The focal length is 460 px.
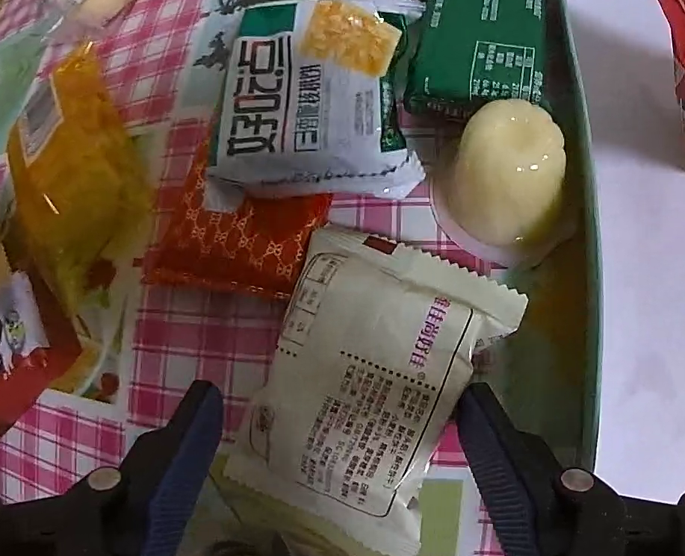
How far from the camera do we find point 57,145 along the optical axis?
0.450ft

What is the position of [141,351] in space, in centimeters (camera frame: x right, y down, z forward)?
(-7.5, 2.8, 15.8)

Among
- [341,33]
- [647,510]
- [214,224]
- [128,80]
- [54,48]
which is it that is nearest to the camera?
[647,510]

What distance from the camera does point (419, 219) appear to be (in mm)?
145

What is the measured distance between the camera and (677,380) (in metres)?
0.111

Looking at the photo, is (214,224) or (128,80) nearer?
(214,224)

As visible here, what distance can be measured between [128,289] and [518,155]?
14.5cm

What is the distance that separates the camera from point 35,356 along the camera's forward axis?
144 mm

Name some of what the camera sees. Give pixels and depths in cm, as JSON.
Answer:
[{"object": "cream packet", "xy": [373, 384], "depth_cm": 10.6}, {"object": "tray", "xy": [589, 205], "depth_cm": 10.5}]

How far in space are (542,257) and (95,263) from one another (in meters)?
0.167

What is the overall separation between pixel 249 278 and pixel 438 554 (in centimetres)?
10.6

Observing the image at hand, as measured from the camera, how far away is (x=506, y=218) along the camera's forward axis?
4.61 inches

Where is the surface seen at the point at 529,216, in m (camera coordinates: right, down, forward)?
(0.050, -0.016, 0.114)

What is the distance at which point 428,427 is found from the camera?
103 mm

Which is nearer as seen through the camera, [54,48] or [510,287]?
[510,287]

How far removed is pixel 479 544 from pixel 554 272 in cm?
8.7

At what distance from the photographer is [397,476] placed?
0.332 feet

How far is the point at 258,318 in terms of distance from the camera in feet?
0.494
